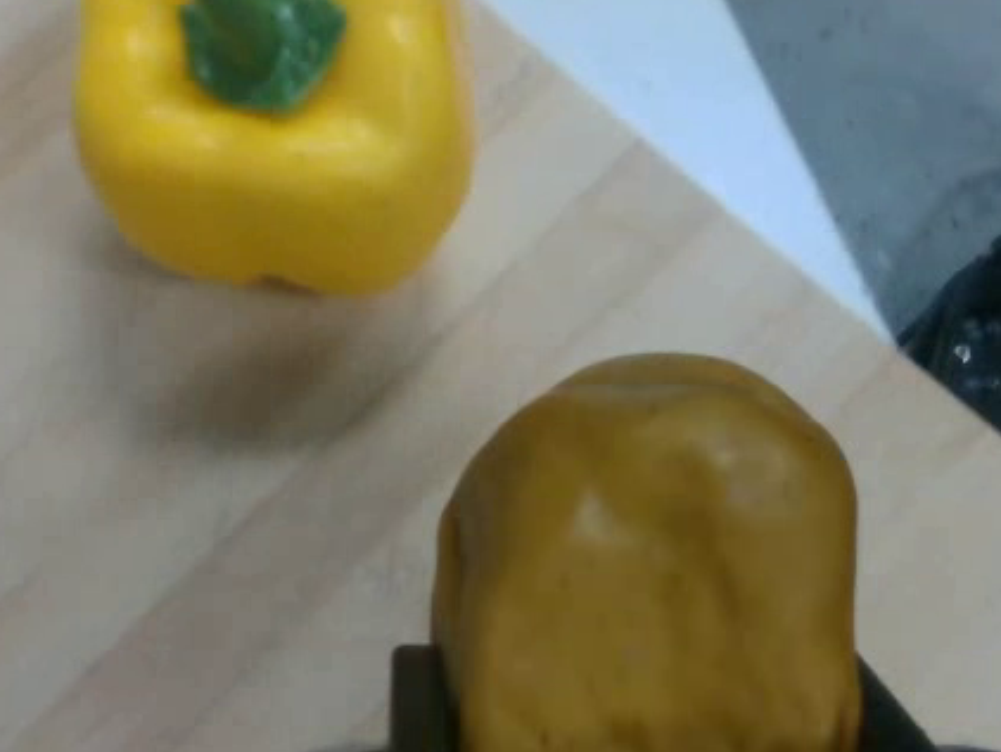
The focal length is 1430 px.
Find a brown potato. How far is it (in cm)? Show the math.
Pixel: (648, 639)
Endpoints: (440, 646), (852, 646)
Size in pixels = 852 - 440 = 412 px
Actual size ≈ 4.6 cm
Distance = focal length × actual size / size in pixels = 1430 × 4.6 / 412 = 16.0 cm
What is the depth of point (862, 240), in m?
0.904
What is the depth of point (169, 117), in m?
0.248
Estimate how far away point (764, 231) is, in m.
0.325
